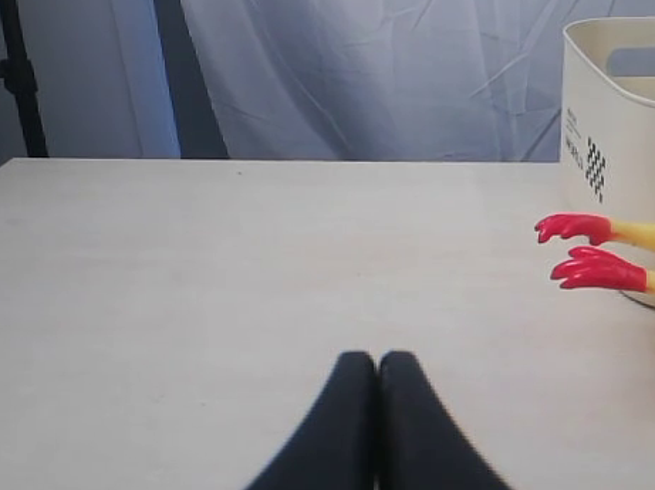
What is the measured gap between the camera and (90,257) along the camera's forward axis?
559 mm

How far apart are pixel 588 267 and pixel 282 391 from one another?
187mm

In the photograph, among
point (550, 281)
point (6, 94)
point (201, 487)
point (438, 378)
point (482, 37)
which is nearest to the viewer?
point (201, 487)

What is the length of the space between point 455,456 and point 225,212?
0.544 meters

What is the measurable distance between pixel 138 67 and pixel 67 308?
0.642 m

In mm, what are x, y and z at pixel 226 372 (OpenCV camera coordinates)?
(-60, 77, 431)

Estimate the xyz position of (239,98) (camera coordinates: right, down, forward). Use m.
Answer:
(-0.122, -0.203, 0.972)

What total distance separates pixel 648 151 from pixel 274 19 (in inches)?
22.40

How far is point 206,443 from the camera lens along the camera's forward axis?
1.257 ft

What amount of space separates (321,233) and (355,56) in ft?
1.128

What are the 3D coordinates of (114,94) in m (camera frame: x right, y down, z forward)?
(-0.326, -0.232, 1.093)

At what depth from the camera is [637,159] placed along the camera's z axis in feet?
1.371

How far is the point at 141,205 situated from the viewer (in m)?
0.636

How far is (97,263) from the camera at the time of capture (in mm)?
552

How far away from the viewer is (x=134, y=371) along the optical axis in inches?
17.23

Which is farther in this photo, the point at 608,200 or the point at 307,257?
the point at 307,257

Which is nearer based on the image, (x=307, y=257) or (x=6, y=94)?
(x=307, y=257)

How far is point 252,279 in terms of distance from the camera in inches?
20.47

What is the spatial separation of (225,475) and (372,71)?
58.5 centimetres

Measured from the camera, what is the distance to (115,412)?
0.408m

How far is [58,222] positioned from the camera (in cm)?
61.4

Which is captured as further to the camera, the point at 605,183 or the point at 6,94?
the point at 6,94

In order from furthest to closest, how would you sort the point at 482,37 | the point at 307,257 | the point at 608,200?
the point at 482,37, the point at 307,257, the point at 608,200
